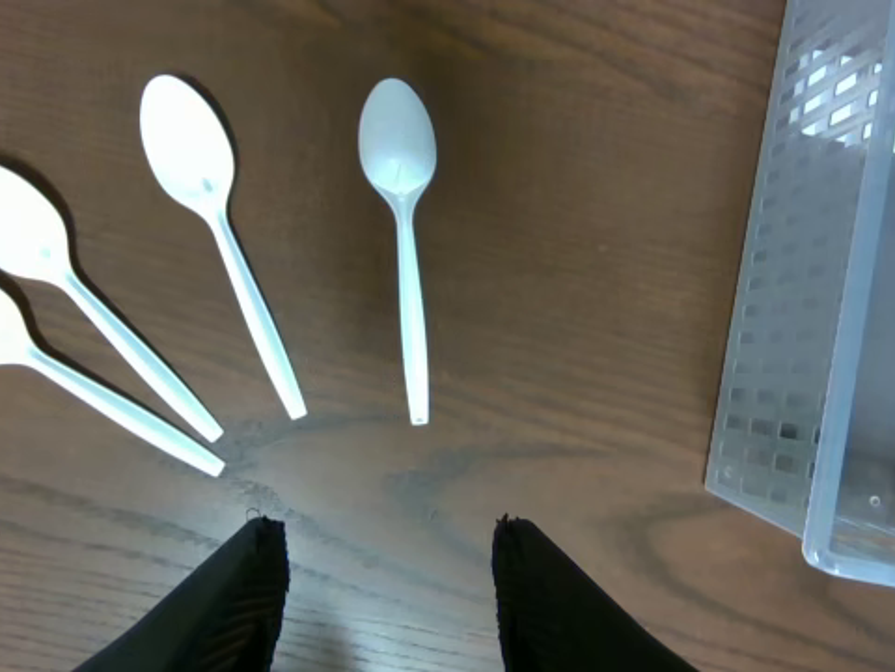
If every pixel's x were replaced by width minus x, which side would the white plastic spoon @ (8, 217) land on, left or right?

right

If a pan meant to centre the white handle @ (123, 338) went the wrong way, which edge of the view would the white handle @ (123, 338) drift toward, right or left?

left

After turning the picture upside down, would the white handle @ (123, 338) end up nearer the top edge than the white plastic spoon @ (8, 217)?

yes

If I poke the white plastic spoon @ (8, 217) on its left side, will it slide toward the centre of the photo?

yes

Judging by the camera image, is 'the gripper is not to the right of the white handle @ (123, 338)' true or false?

false

